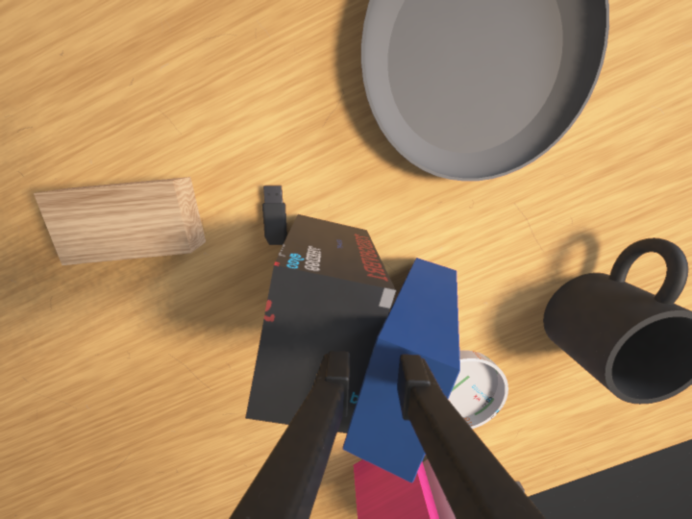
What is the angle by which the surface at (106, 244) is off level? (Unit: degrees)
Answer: 0
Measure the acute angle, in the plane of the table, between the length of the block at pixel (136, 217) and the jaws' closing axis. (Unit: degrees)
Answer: 7
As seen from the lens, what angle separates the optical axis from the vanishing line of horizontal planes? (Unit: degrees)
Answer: 71
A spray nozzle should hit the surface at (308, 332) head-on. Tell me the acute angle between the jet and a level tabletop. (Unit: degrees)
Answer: 90
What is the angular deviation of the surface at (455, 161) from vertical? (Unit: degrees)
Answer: 62
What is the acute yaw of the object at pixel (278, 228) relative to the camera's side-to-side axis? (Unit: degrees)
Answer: 90
